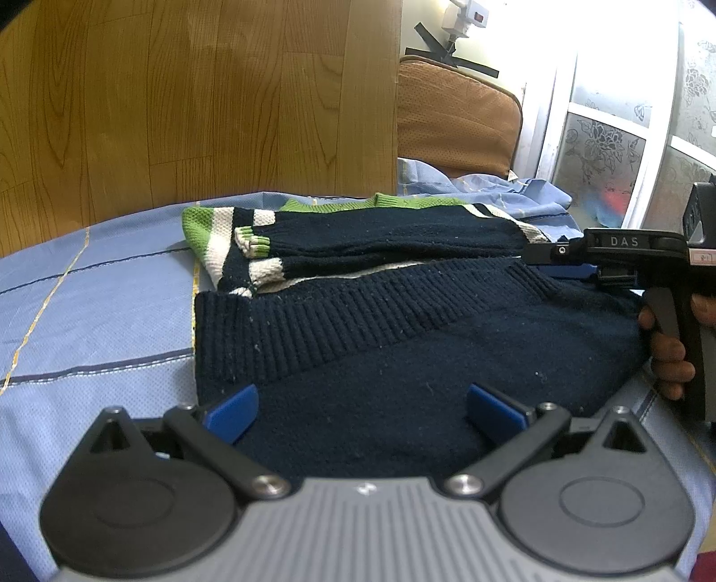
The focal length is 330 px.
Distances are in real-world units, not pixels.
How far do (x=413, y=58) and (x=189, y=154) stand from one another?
361 millimetres

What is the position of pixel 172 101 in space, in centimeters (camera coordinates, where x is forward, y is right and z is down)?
(30.3, -23.9, -25.3)

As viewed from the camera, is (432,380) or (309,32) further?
(309,32)

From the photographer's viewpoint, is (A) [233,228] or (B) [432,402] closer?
(B) [432,402]

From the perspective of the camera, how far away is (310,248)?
0.815 feet

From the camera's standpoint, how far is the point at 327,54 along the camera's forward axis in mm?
355

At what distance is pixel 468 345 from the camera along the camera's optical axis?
0.574ft

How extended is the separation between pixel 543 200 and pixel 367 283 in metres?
0.535

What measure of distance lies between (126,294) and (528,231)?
15.87 inches

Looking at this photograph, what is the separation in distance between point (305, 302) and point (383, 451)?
10.2 centimetres

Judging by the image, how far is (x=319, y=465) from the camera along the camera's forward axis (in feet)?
0.367

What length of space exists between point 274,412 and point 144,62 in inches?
17.16

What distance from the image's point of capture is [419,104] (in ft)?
1.472

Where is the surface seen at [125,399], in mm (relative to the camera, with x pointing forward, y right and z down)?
(140, -129, 50)

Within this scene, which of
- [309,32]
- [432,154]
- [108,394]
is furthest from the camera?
[432,154]

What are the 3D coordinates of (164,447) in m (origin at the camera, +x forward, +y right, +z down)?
(0.079, -0.060, 0.042)

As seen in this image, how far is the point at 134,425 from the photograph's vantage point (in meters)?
0.071

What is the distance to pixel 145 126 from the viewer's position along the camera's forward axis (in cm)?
30.1

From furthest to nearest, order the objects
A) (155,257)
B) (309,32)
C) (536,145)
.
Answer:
1. (536,145)
2. (309,32)
3. (155,257)

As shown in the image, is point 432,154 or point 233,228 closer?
point 233,228

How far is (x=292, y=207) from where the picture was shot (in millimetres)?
378

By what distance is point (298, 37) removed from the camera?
32.6 cm

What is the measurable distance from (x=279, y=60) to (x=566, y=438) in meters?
0.472
